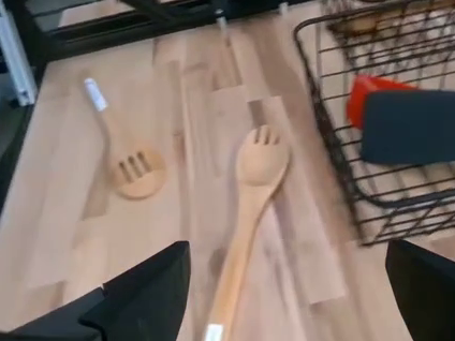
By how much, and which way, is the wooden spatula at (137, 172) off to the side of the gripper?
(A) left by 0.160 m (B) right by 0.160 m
A
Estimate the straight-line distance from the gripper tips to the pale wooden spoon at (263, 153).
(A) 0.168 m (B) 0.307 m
B
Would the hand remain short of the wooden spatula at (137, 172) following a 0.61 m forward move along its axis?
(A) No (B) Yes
A
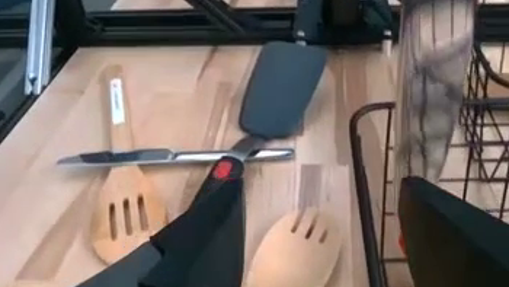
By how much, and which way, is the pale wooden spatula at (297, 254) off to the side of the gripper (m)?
Left by 0.002 m.
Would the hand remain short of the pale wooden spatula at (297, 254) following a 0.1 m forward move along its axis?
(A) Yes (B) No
A
